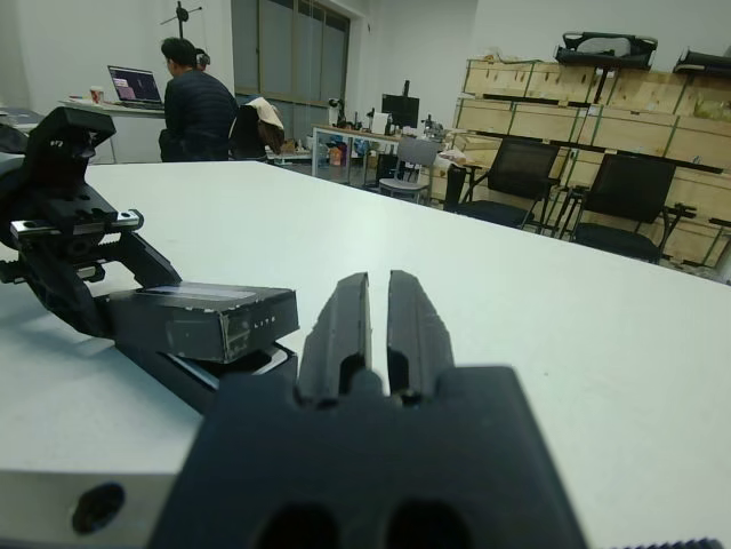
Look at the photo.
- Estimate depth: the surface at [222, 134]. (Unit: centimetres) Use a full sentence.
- In this image, the depth of the surface at [222, 134] is roughly 218.9 centimetres.
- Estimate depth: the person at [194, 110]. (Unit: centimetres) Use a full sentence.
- In this image, the depth of the person at [194, 110] is roughly 206.1 centimetres.
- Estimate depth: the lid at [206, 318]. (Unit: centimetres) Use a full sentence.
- In this image, the depth of the lid at [206, 318] is roughly 16.1 centimetres.
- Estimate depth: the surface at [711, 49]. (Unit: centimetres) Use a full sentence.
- In this image, the depth of the surface at [711, 49] is roughly 207.1 centimetres.
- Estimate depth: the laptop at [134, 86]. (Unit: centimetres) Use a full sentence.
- In this image, the depth of the laptop at [134, 86] is roughly 264.4 centimetres.
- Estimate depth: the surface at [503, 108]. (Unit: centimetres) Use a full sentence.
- In this image, the depth of the surface at [503, 108] is roughly 285.7 centimetres.
